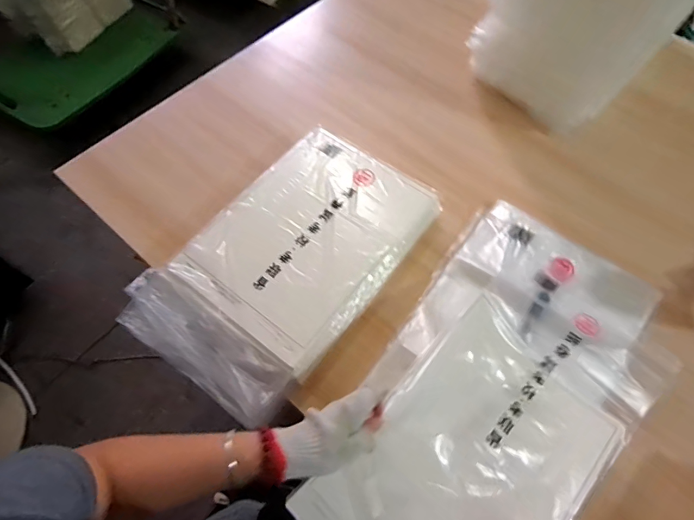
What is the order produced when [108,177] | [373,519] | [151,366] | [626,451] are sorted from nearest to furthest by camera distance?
1. [373,519]
2. [626,451]
3. [108,177]
4. [151,366]

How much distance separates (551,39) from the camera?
769 mm

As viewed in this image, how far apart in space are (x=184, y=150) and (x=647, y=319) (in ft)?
2.839

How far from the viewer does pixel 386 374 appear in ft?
2.029

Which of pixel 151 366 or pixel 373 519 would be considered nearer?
pixel 373 519

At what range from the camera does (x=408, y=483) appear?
1.595 ft

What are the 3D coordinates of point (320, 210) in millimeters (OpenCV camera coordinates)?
(-43, -82, 709)

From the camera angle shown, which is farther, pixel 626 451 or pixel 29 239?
pixel 29 239

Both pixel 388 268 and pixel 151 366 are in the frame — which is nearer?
pixel 388 268

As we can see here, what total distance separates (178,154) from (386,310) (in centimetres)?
51.7

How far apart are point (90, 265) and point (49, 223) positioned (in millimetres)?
236

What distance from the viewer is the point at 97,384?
1.432 meters

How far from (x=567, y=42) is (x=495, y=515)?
0.765 metres

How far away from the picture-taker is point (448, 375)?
531 mm

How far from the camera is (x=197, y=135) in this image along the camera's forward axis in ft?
2.786

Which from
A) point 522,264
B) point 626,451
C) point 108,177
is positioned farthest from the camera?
point 108,177

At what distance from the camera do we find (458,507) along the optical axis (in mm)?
470

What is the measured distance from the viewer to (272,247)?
2.215 feet

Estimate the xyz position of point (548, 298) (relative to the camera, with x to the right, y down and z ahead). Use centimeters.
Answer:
(31.6, 6.1, 66.3)

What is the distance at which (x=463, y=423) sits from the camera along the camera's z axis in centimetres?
51.6

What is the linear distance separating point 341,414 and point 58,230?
165.4 centimetres

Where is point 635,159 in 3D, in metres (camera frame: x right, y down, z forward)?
(0.629, -0.218, 0.921)

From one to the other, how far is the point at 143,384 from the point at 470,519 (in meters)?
1.289
